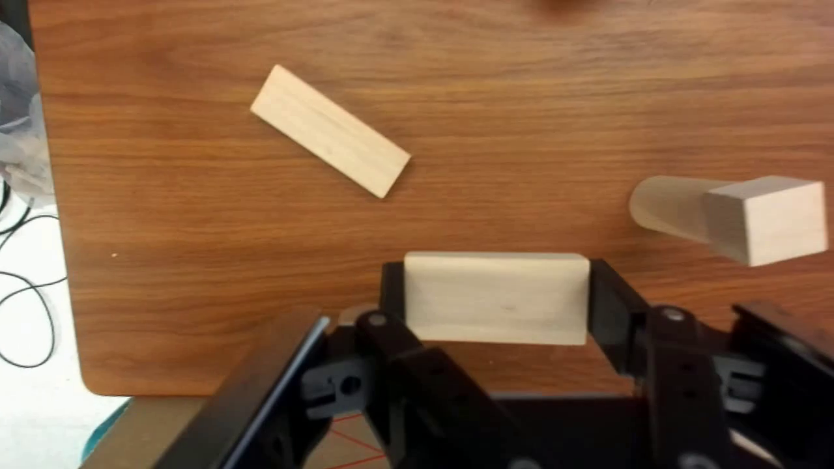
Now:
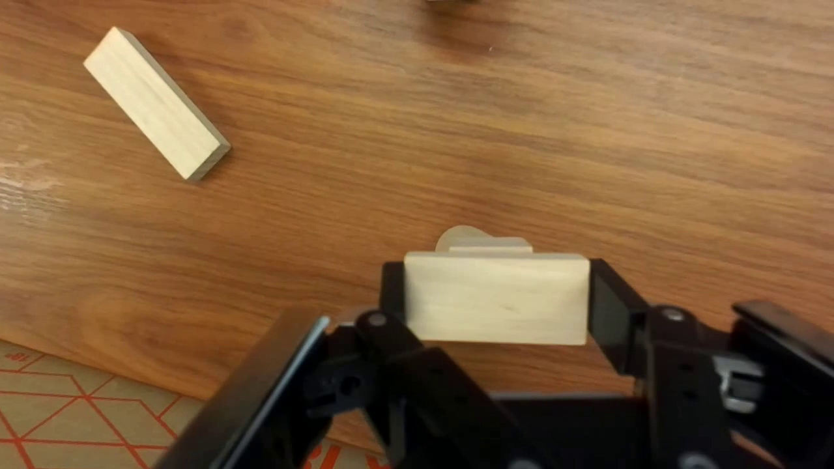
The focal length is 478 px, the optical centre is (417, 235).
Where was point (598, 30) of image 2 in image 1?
out of view
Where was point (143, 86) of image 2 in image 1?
[325, 117]
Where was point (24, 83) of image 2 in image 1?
[178, 143]
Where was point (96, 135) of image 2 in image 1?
[268, 177]
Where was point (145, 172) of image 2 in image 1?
[327, 201]
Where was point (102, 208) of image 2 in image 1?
[289, 246]
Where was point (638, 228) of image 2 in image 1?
[814, 140]
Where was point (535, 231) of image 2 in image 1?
[719, 166]
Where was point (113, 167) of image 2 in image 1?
[292, 204]
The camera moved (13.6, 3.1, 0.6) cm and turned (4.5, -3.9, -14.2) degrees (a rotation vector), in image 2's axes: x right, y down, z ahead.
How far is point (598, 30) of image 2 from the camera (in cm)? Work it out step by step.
In image 1: out of view, so can't triangulate
Depth by eye ≈ 25.2 cm
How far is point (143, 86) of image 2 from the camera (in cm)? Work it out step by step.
In image 1: (325, 117)
Lens distortion: small
With the camera's turn undone = (325, 117) rotated by (-4.5, 3.9, 14.2) degrees = (386, 142)
Parallax in x = 386 − 143 = 243 px
Pixels from centre = 386 − 417 = -31 px
Depth = (focal length × move right − pixels from centre × move ahead) / parallax = (478 × 13.6 − (-31) × 0.6) / 243 = (6500.8 − (-18.6)) / 243 = 6519.4 / 243 = 26.8 cm
